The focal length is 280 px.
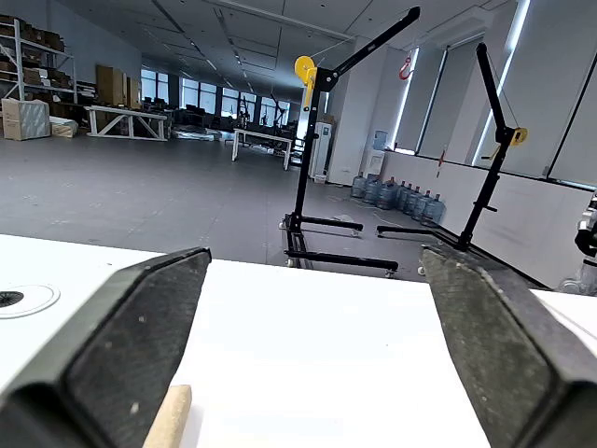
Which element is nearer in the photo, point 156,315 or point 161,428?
point 156,315

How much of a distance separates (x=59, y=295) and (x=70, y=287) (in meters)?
0.015

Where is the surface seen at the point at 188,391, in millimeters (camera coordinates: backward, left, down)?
(-198, 83, 107)

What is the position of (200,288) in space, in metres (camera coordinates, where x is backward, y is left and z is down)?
(-0.090, 0.034, 0.016)

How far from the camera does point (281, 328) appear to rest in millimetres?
306

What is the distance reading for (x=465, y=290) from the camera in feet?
0.238

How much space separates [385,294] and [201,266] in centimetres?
36.9

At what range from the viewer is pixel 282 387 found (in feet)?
0.779

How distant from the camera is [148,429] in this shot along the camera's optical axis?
63 millimetres

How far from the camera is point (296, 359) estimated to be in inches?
10.56

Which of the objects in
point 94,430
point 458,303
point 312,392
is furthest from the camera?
point 312,392

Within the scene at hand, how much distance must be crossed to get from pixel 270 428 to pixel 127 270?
0.616 feet

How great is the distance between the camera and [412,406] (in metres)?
0.244

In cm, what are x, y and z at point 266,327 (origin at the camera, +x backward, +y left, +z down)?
(-30.3, 4.4, 9.5)

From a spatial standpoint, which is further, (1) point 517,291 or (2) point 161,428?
(2) point 161,428

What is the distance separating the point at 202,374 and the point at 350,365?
13.5 cm

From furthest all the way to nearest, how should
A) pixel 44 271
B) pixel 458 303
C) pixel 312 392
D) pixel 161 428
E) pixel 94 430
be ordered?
pixel 44 271 > pixel 312 392 > pixel 161 428 > pixel 458 303 > pixel 94 430

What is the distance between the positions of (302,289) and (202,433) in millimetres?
215

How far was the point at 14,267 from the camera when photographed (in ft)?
1.033

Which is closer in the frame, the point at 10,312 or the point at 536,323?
the point at 536,323

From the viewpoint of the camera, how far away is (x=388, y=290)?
0.432 m

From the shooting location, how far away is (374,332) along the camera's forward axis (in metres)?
0.329
